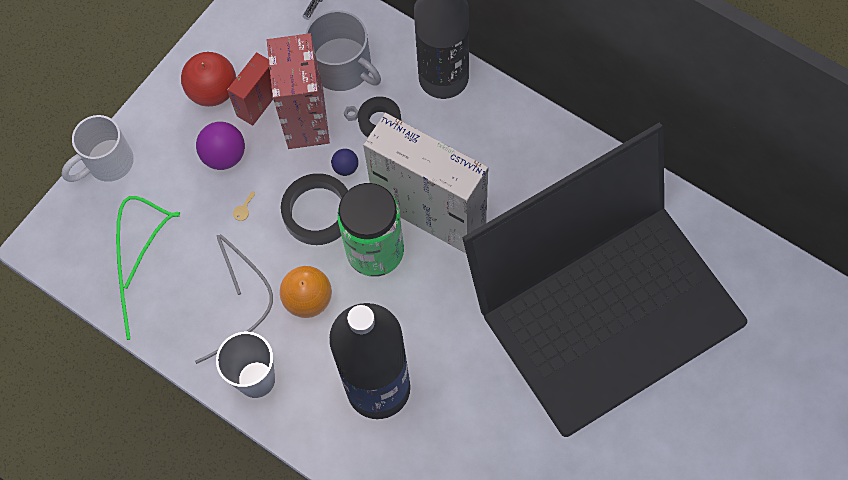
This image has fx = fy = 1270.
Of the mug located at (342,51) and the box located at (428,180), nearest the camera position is the box.
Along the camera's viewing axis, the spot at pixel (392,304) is 6 ft out.
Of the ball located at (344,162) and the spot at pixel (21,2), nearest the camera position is the ball located at (344,162).
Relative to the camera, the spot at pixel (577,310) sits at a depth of 6 ft.
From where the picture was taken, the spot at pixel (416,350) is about 6 ft away.
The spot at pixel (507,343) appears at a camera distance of 6 ft.
